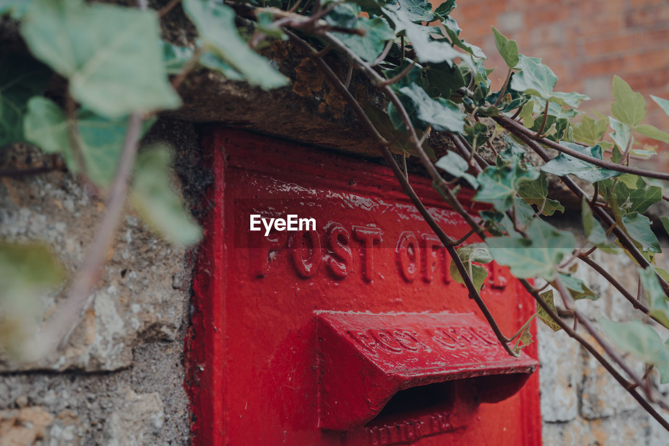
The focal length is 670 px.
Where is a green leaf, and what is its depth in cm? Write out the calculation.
Pixel: (89, 132)
Endpoints: (26, 115), (119, 157)
Size in the image = sqrt((119 - 26)^2 + (157 - 115)^2) = 102 px
Actual size ≈ 4.9 cm
Distance from the camera = focal length * actual size / size in the image = 670 * 4.9 / 102 = 32.2 cm
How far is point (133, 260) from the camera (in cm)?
43.6
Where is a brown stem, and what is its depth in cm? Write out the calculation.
Pixel: (95, 249)
Endpoints: (47, 352), (140, 115)
Size in the image = sqrt((140 - 47)^2 + (352 - 115)^2) = 255 px
Actual size ≈ 11.5 cm
Distance from the camera = focal length * actual size / size in the image = 670 * 11.5 / 255 = 30.2 cm
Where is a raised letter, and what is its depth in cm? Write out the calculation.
Pixel: (338, 250)
Endpoints: (334, 222), (342, 278)
Size in the image = sqrt((342 - 334)^2 + (278 - 222)^2) = 57 px
Actual size ≈ 4.6 cm
Distance from the camera = focal length * actual size / size in the image = 670 * 4.6 / 57 = 54.1 cm
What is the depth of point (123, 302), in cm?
42.5
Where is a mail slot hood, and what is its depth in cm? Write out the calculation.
Pixel: (406, 362)
Endpoints: (320, 367), (535, 360)
Size in the image = sqrt((535 - 320)^2 + (367 - 360)^2) = 215 px
Actual size ≈ 16.7 cm
Distance from the camera = focal length * actual size / size in the image = 670 * 16.7 / 215 = 52.0 cm
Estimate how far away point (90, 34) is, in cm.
29.7
